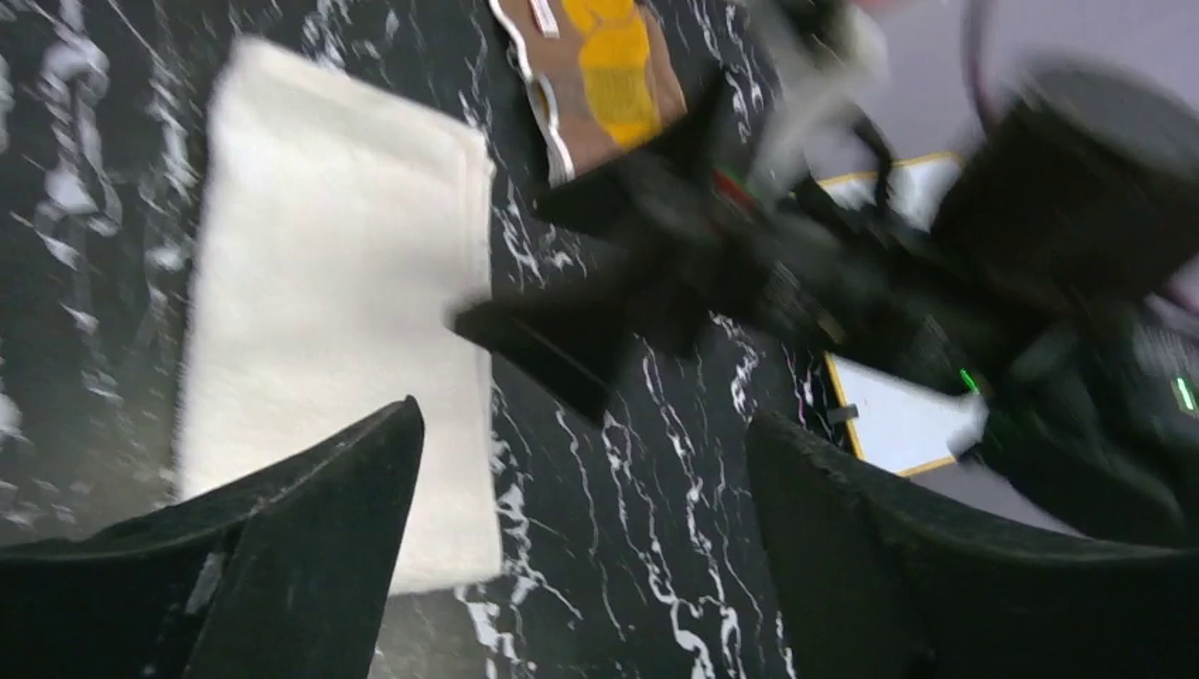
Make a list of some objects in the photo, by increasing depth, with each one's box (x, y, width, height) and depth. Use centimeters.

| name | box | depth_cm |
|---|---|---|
| white cloth | [177, 40, 325, 554] | 35.1 |
| brown yellow bag | [492, 0, 194, 184] | 49.9 |

